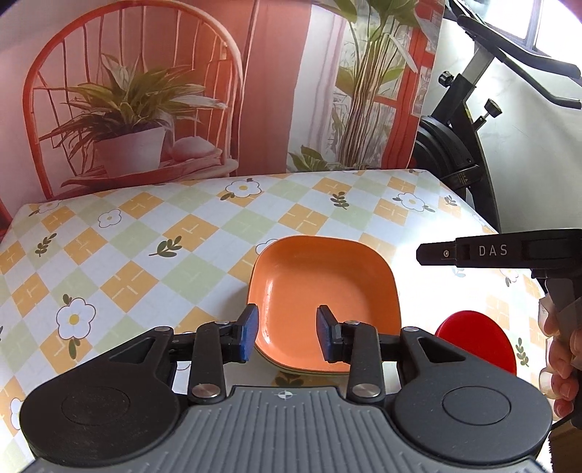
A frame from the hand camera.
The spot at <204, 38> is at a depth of 34.1 cm.
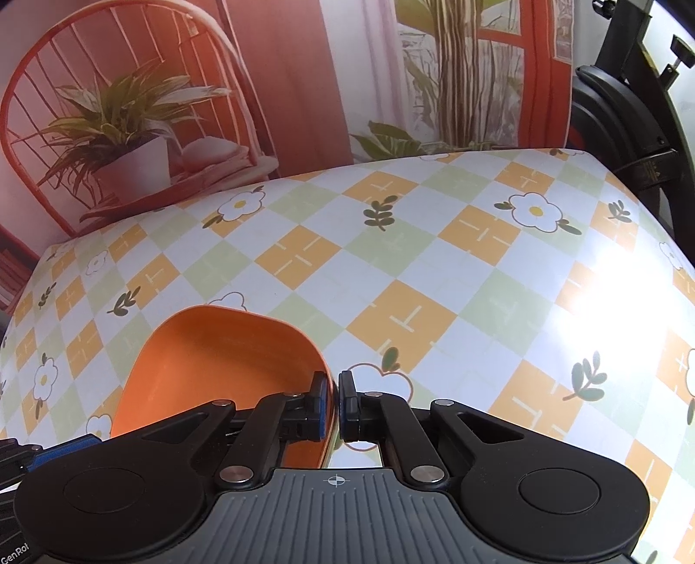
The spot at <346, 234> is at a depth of 28.5 cm.
